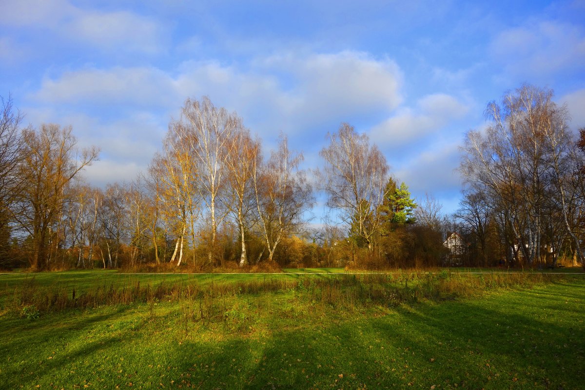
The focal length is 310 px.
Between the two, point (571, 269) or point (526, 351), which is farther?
point (571, 269)

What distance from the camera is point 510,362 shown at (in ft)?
17.7

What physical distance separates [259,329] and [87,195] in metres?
42.7

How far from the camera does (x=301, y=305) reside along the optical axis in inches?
391

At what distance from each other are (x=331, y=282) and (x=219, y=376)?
31.2 ft

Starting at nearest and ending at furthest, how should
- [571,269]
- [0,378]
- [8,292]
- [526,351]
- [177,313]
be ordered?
[0,378] < [526,351] < [177,313] < [8,292] < [571,269]

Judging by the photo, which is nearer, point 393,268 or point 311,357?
point 311,357

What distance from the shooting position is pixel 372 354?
605cm

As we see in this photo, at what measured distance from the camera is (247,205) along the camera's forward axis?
91.8ft

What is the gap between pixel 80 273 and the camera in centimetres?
2214

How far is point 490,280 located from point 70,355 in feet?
55.1

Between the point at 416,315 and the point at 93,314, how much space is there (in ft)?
31.9

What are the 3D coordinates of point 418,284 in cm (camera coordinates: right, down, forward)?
(598, 428, 1452)

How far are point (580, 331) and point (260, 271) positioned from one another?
1860 cm

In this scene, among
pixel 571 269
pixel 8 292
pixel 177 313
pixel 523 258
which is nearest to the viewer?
pixel 177 313

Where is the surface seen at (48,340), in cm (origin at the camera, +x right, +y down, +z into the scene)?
(-530, 315, 663)

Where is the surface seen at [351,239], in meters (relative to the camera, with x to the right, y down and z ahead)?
(5.78, 4.30, 29.75)

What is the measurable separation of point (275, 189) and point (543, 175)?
21.6 meters

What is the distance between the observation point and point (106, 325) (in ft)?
25.6

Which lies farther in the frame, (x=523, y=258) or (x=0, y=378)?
(x=523, y=258)

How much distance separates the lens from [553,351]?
5762 mm

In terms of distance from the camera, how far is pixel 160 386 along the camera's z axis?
4.78 m

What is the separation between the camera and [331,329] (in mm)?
7738
